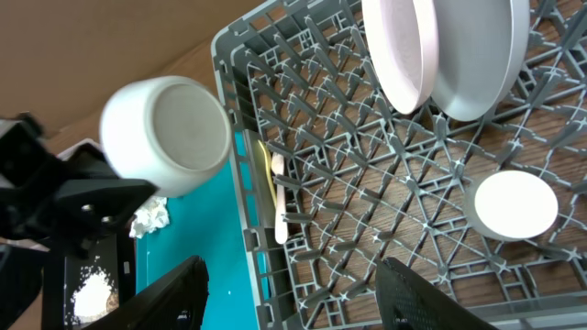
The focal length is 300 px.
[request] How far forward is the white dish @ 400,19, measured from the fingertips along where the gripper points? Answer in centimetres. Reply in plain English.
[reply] Along the gripper's pointing direction, the white dish @ 400,19 lies ahead of the fingertips by 32.1 cm.
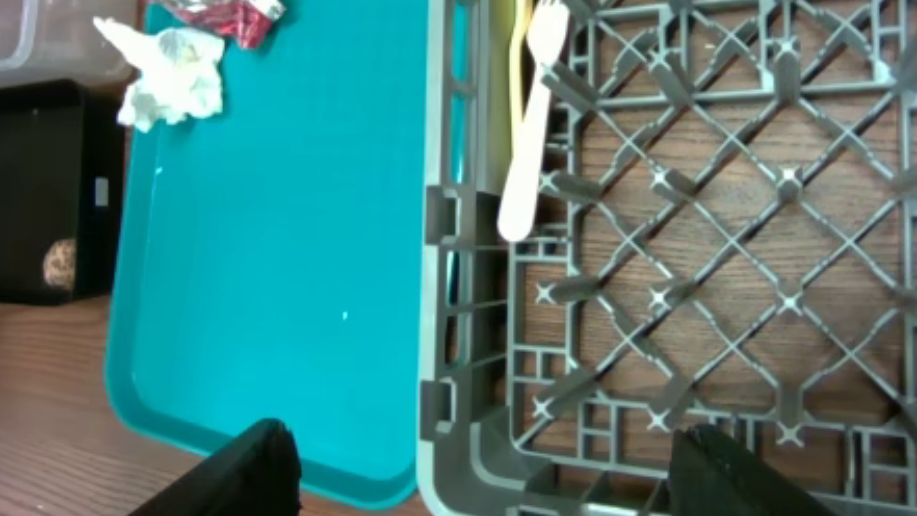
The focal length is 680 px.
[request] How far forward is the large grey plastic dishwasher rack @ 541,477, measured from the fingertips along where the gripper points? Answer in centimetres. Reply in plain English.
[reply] Along the gripper's pointing direction, the large grey plastic dishwasher rack @ 541,477 lies ahead of the fingertips by 20.2 cm.
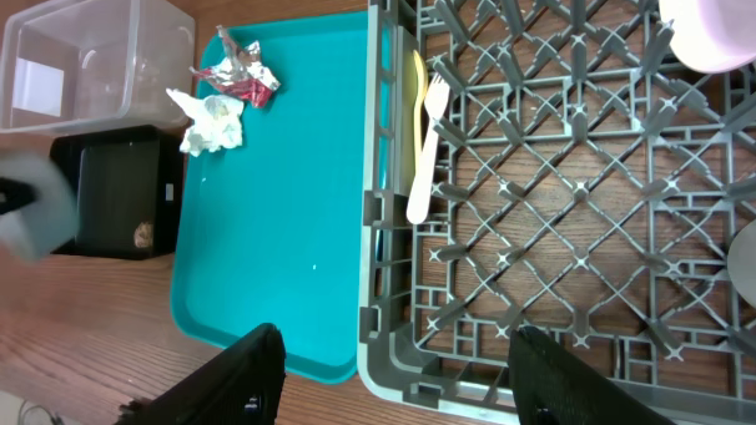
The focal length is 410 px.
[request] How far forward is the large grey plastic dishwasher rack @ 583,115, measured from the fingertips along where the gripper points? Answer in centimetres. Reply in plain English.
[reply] Along the gripper's pointing direction, the large grey plastic dishwasher rack @ 583,115 lies ahead of the fingertips by 21.3 cm.
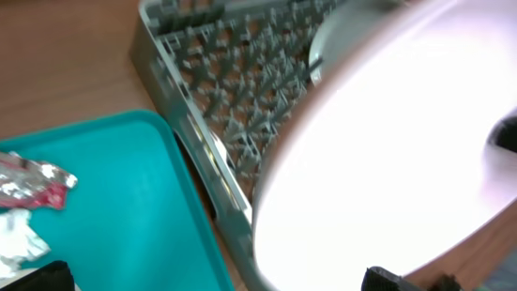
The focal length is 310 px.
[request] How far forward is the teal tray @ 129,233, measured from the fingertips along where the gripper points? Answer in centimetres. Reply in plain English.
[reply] Along the gripper's pointing direction, the teal tray @ 129,233 lies ahead of the fingertips by 27.8 cm.
